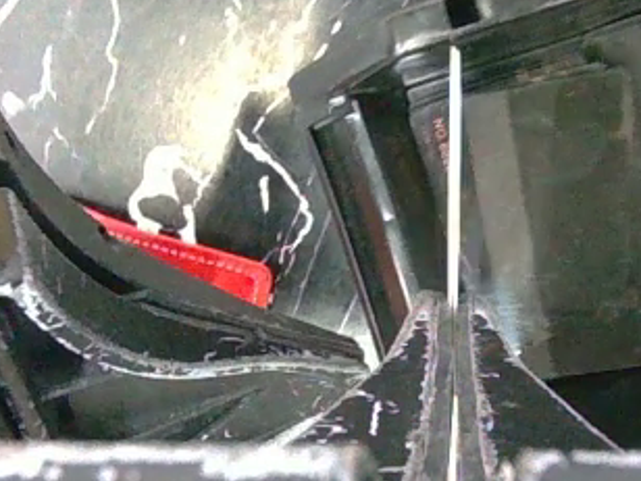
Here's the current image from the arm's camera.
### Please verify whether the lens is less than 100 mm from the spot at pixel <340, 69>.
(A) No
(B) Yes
A

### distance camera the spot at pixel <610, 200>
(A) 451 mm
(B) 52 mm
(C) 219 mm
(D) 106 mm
C

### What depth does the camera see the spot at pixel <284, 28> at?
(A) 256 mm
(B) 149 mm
A

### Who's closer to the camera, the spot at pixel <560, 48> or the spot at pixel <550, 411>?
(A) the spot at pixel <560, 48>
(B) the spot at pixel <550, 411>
B

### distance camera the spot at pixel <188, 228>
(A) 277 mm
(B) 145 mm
A

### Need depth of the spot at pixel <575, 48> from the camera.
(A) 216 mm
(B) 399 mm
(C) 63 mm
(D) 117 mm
A

